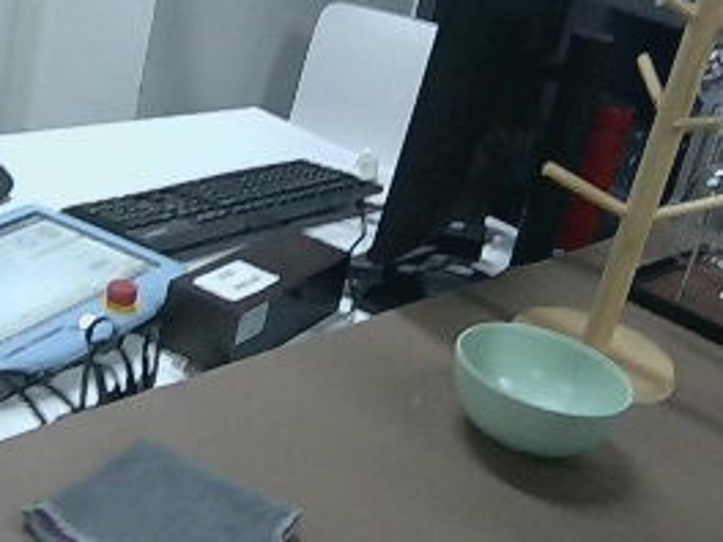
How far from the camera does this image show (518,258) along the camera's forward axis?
137.1cm

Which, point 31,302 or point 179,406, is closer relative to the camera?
point 179,406

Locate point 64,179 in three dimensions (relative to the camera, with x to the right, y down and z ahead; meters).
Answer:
(-0.352, -0.109, 1.489)

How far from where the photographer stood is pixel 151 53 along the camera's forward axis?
2.563 metres

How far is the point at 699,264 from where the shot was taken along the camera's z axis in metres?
1.398

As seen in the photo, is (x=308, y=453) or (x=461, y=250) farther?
(x=461, y=250)

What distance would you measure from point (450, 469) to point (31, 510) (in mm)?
307

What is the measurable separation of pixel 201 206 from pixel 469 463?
2.086ft

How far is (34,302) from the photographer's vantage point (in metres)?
1.148

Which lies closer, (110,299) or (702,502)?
(702,502)

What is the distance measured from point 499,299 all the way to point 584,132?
218mm

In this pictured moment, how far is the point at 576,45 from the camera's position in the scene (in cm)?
128.3

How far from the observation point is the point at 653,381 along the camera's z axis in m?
1.108

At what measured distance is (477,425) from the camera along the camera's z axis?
3.187ft

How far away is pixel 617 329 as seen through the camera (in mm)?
1182

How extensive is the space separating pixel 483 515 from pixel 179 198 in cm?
72.4

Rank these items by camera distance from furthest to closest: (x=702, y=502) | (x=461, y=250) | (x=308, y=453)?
(x=461, y=250) > (x=702, y=502) > (x=308, y=453)

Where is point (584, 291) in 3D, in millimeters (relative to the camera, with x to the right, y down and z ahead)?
(220, 20, 1280)

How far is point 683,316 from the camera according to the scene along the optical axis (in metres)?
1.264

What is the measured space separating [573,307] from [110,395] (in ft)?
1.526

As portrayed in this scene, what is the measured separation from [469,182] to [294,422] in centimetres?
45.7

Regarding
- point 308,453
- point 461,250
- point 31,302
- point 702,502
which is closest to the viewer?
point 308,453

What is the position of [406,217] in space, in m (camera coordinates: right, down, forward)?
(0.041, -0.049, 1.156)
